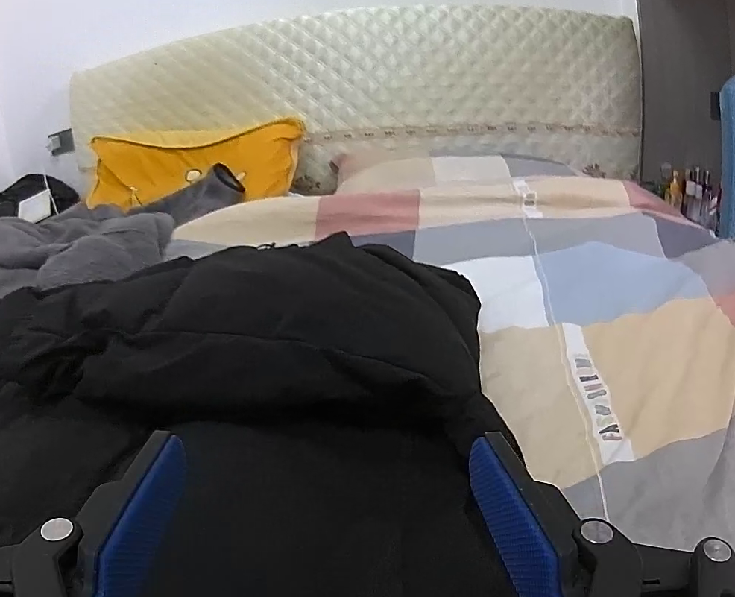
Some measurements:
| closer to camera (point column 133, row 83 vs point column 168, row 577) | point column 168, row 577 |
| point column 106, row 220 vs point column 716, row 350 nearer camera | point column 716, row 350 |
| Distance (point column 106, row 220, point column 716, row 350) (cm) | 104.8 |
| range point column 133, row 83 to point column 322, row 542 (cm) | 134.9 |
